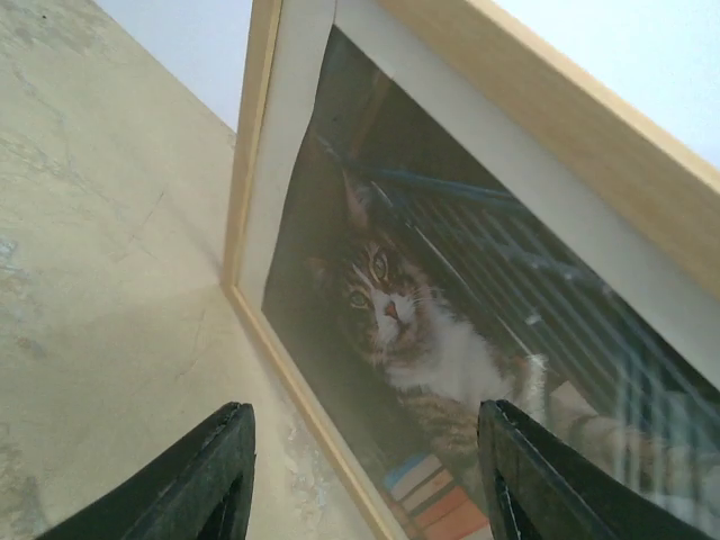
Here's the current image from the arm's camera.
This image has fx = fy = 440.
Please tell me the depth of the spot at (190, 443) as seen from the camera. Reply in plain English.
About 7.4 cm from the camera.
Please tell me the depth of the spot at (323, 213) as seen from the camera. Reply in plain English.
About 27.6 cm from the camera.
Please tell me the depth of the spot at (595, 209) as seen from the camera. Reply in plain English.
About 15.7 cm from the camera.
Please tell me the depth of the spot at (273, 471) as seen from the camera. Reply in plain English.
About 36.8 cm from the camera.
